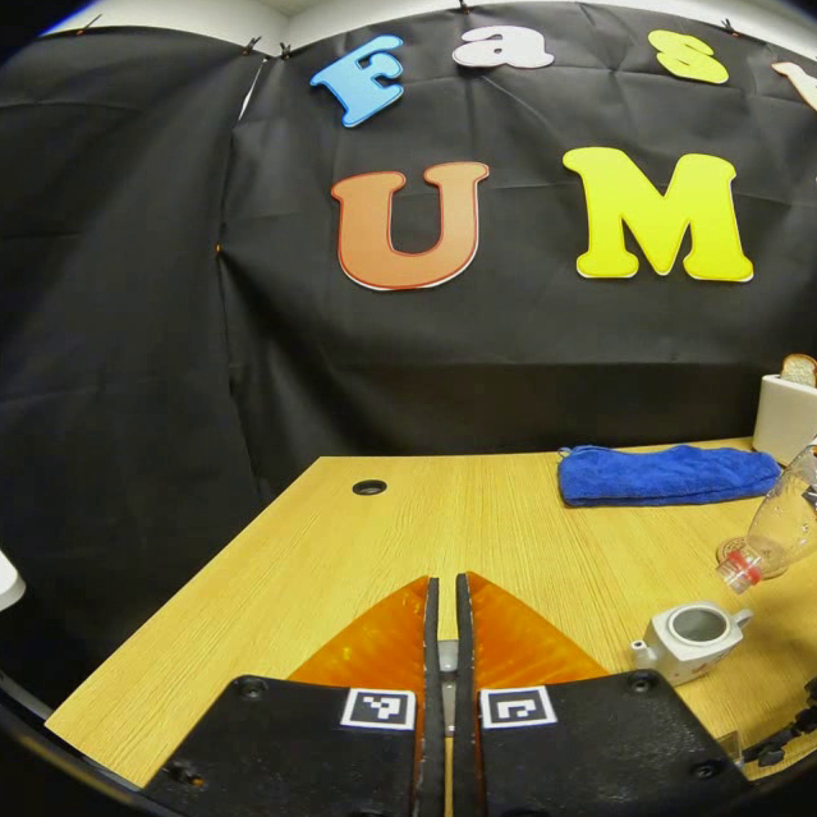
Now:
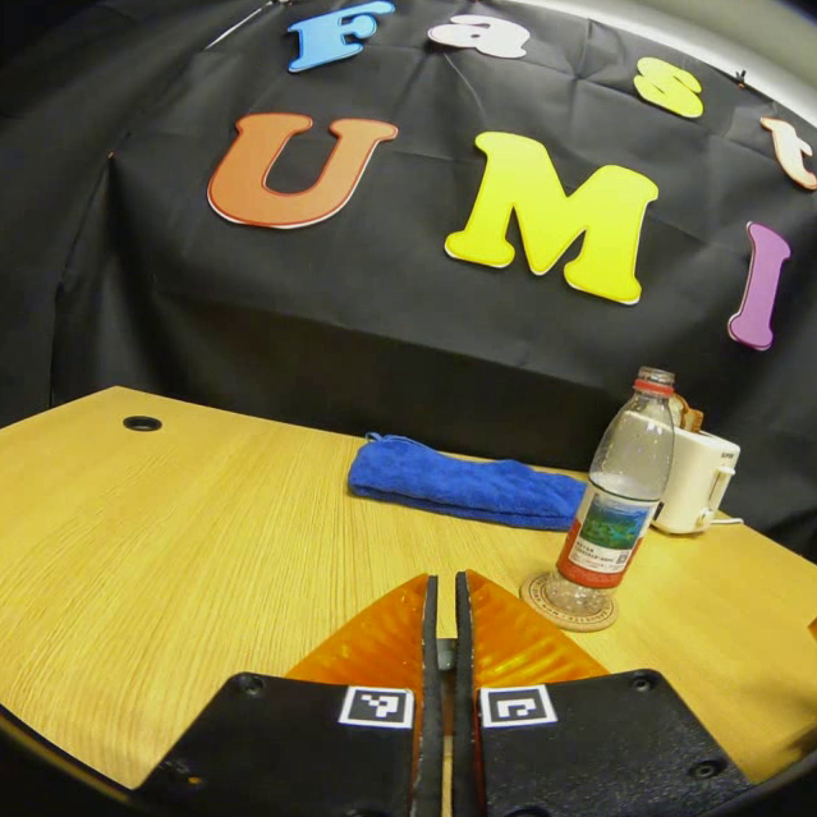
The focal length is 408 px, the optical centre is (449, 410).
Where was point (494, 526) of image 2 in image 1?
[685, 507]
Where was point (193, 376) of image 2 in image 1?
[388, 433]
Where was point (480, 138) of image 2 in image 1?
[566, 158]
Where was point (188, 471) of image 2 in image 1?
[434, 516]
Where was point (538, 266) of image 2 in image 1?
[661, 267]
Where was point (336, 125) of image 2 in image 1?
[429, 175]
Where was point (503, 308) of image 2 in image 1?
[643, 313]
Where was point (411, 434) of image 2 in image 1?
[595, 441]
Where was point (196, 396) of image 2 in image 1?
[396, 450]
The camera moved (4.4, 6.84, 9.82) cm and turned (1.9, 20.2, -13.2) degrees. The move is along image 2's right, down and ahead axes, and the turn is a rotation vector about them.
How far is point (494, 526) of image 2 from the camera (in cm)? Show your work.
In image 1: (685, 507)
Lens distortion: too large to triangulate
Depth by eye: about 42.6 cm
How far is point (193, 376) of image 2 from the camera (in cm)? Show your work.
In image 1: (388, 433)
Lens distortion: too large to triangulate
Depth by eye: about 55.8 cm
